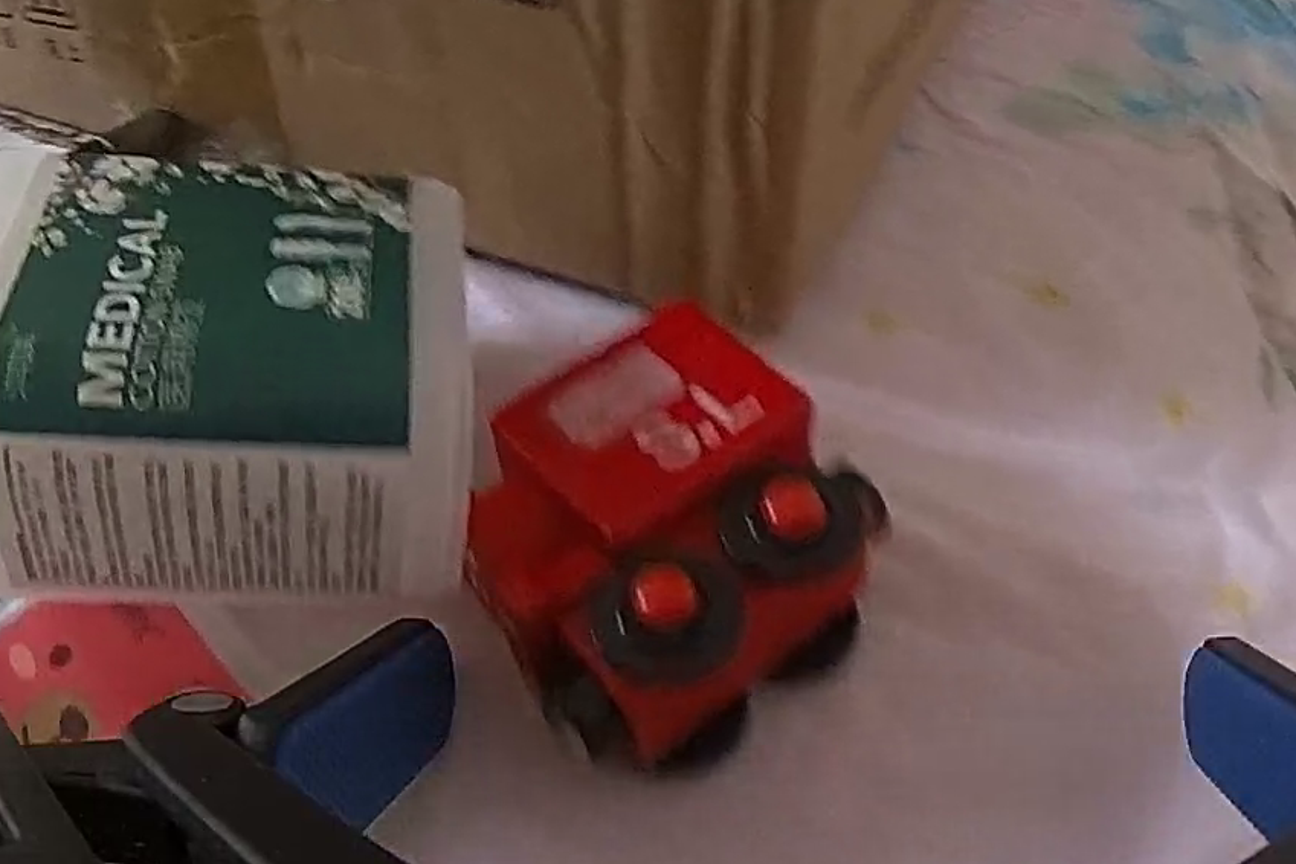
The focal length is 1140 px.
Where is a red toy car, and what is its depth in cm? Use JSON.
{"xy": [663, 551], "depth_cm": 13.8}
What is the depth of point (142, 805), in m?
0.07
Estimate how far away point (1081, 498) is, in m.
0.18
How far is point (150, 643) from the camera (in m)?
0.14
